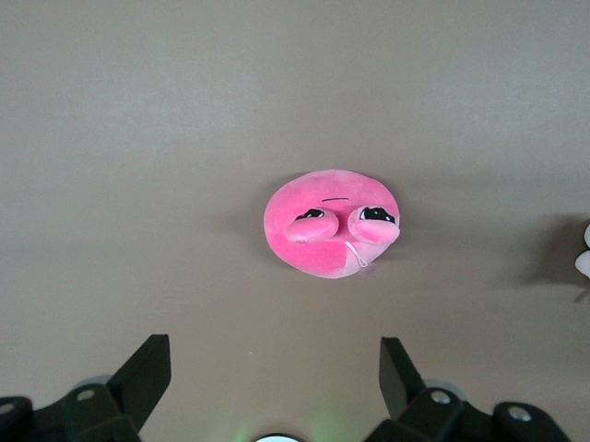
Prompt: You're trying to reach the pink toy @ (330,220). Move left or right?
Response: right

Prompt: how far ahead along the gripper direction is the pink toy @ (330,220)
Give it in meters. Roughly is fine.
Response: 0.24 meters

